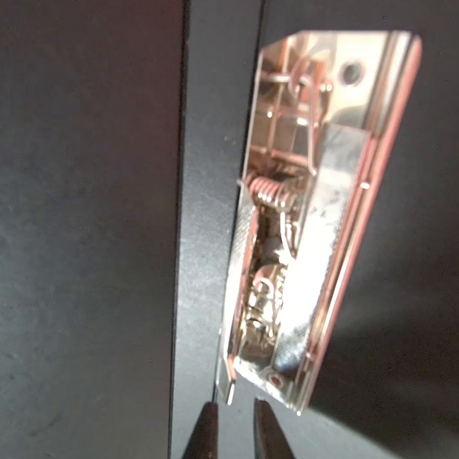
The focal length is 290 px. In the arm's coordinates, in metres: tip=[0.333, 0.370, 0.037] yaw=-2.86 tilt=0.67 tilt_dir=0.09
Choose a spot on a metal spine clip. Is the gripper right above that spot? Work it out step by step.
Metal spine clip: pixel (297, 225)
Going straight down, the gripper lands at: (258, 383)
Gap right in the image ~ 0.009 m
Gap up in the image ~ 0.057 m
Image right, in the arm's axes = (cos(yaw), sin(yaw)) = (cos(-2.86), sin(-2.86)) = (-0.961, -0.278)
Image up, in the arm's axes = (-sin(yaw), cos(yaw)) = (0.278, -0.961)
Move = gap right * image right + gap up * image up = 0.009 * (-0.961, -0.278) + 0.057 * (0.278, -0.961) = (0.007, -0.057) m
New position = tip + move = (0.333, 0.370) + (0.007, -0.057) = (0.340, 0.313) m
Length of the move = sqrt(0.007**2 + (-0.057)**2) = 0.057 m
Lined up (within 0.02 m)? 0.057 >= 0.02, so no
